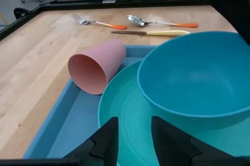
Camera-to-blue bowl seen at [208, 76] range?

Its depth is about 23.2 centimeters.

What's the straight-line gap from fingertip to the turquoise plate seen at [129, 114]?

The gap is 14.5 centimeters.

Which way is the blue bowl seen at [208, 76] from the fingertips, left or right, and how far?

From here, 11.8 centimeters to the right.

